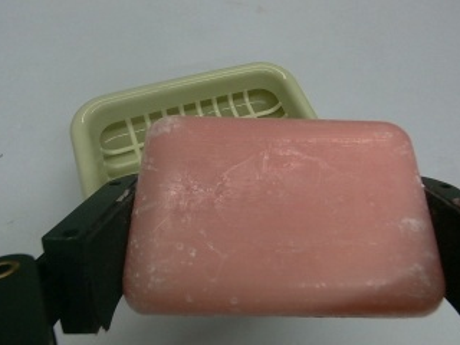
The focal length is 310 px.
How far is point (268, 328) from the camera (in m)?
0.150
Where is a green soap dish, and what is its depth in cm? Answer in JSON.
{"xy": [252, 89], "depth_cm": 18.6}
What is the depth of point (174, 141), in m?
0.080
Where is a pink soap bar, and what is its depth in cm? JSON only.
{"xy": [282, 229], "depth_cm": 7.2}
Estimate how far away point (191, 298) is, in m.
0.066
